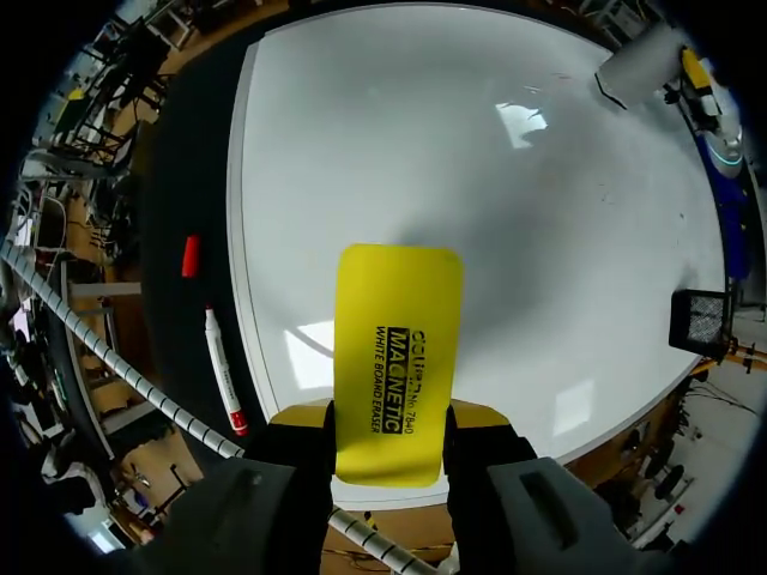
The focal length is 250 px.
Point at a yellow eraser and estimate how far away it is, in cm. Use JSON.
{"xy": [398, 294], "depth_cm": 8.9}
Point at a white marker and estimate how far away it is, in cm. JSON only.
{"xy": [235, 413], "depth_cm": 18.3}
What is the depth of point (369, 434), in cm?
8.6
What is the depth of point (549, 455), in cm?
17.9
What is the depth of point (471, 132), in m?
0.17
